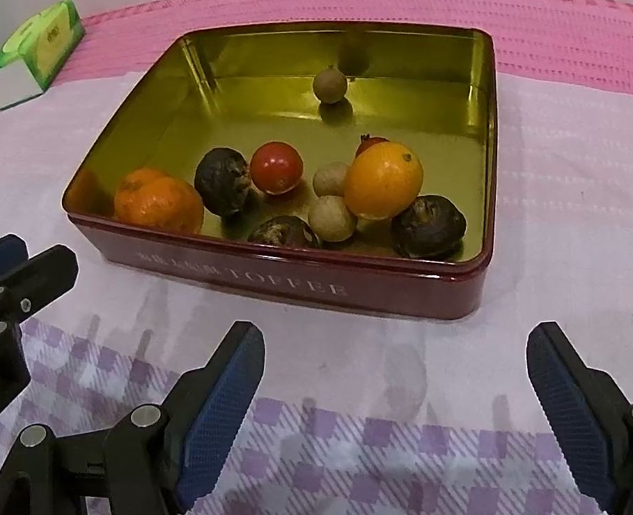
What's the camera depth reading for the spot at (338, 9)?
36.0 cm
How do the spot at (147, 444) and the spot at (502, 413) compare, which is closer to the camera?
the spot at (147, 444)
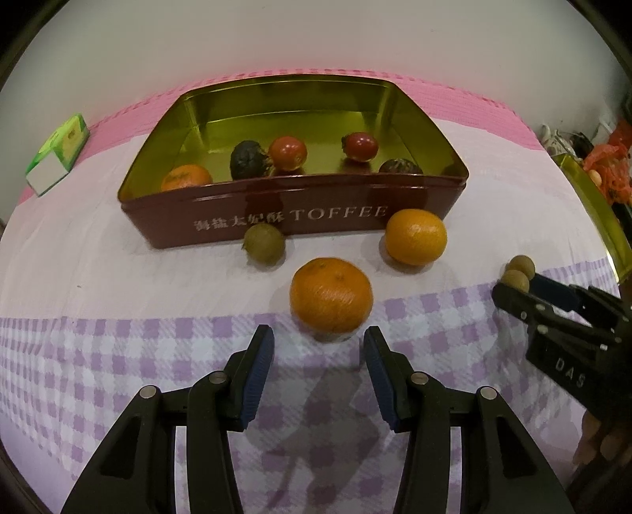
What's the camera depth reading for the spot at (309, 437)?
10.5 cm
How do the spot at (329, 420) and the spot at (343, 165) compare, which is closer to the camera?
the spot at (329, 420)
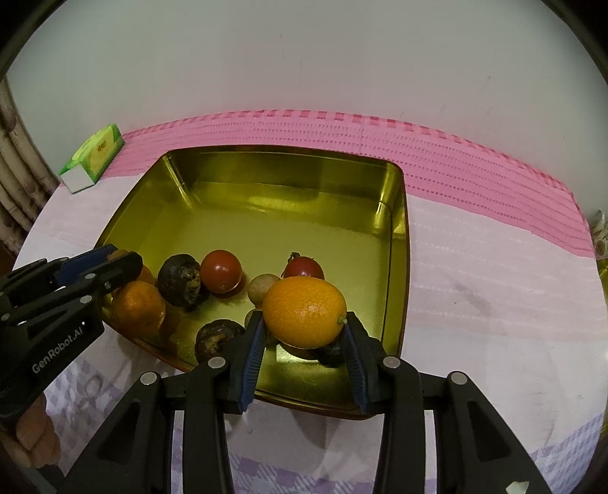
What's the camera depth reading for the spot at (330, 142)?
26.3 cm
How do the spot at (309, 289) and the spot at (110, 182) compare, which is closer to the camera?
the spot at (309, 289)
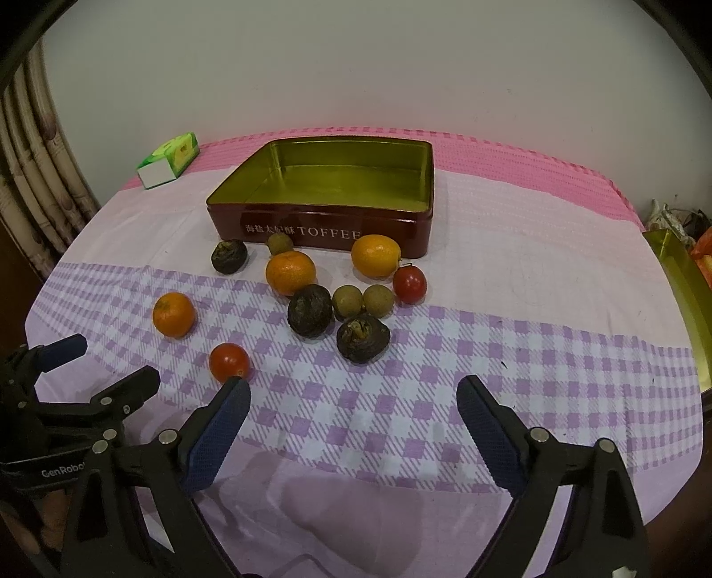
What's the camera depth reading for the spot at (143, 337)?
21.5 cm
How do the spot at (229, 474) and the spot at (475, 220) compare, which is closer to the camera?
the spot at (229, 474)
